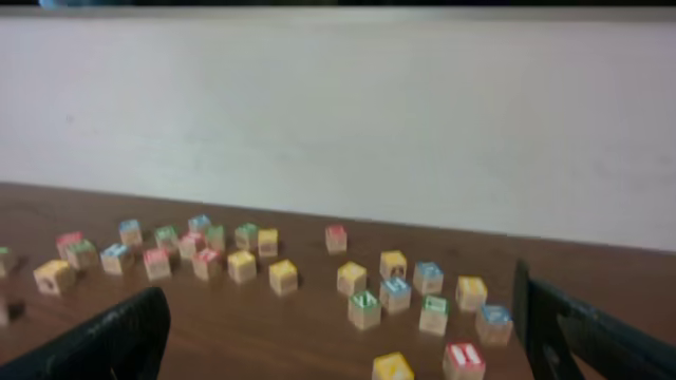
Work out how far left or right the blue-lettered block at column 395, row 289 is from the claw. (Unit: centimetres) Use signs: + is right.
7.6
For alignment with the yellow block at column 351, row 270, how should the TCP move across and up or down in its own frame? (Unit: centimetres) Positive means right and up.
(2.1, -22.8)
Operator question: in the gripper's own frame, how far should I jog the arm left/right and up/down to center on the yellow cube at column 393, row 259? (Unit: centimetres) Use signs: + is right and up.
(8.4, -23.2)
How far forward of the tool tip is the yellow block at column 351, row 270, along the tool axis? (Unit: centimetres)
31.1
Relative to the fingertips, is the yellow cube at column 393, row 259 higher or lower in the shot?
higher
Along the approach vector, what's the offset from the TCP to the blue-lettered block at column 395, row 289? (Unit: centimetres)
27.4
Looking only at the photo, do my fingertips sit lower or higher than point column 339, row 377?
higher
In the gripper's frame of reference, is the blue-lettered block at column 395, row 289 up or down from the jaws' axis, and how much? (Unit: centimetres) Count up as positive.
-22.9
